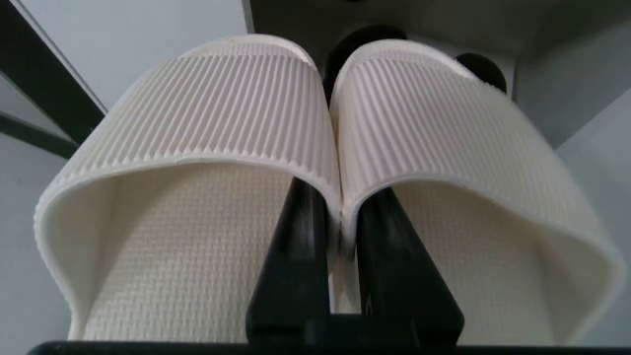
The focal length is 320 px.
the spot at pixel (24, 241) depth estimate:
72 centimetres
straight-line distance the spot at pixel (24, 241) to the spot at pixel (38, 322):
20 centimetres
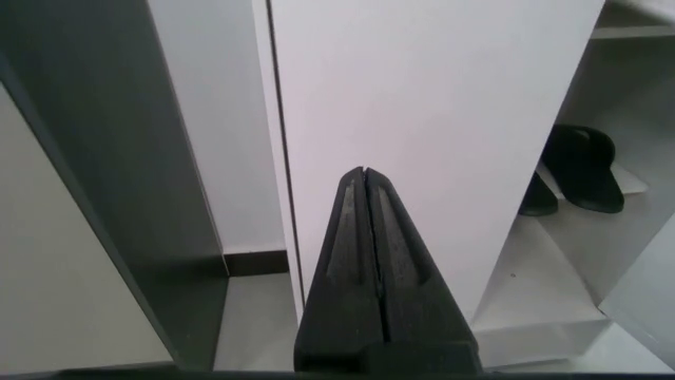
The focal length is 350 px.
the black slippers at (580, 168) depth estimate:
47 centimetres
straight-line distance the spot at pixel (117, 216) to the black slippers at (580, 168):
57 centimetres
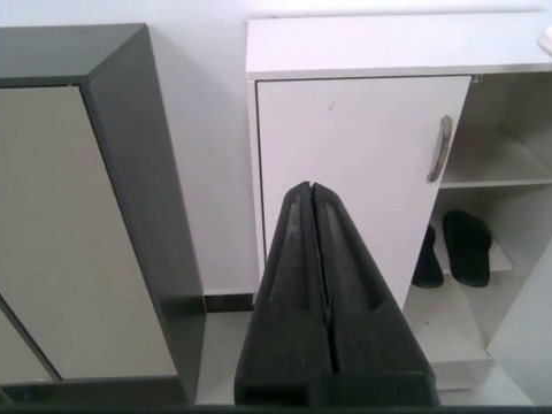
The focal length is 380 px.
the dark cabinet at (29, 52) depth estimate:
47 centimetres
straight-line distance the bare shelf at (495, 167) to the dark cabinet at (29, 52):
68 centimetres
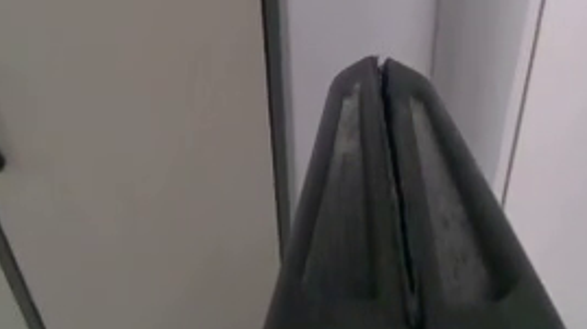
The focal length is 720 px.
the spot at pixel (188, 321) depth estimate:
70 centimetres
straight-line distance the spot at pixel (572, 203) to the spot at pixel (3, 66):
45 centimetres
